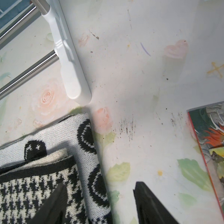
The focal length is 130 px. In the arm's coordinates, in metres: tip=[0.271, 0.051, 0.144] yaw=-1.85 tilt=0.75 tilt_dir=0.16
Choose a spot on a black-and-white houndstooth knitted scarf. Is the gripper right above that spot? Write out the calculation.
Black-and-white houndstooth knitted scarf: pixel (10, 194)
Going straight down, the gripper lands at: (126, 162)
Error right in the image ≈ -0.211 m
Error up in the image ≈ -0.060 m
Image right, in the arm's axes = (cos(yaw), sin(yaw)) = (cos(-1.85), sin(-1.85)) = (-0.276, -0.961)
Image up, in the arm's axes = (-sin(yaw), cos(yaw)) = (0.961, -0.276)
Move = error right * image right + error up * image up = -0.211 * (-0.276, -0.961) + (-0.060) * (0.961, -0.276) = (0.001, 0.219) m
Goal = tip + move = (0.271, 0.051) + (0.001, 0.219) = (0.272, 0.270) m
Length of the move = sqrt(0.001^2 + 0.219^2) = 0.219 m
Lined up (within 0.02 m)? 0.219 >= 0.02, so no
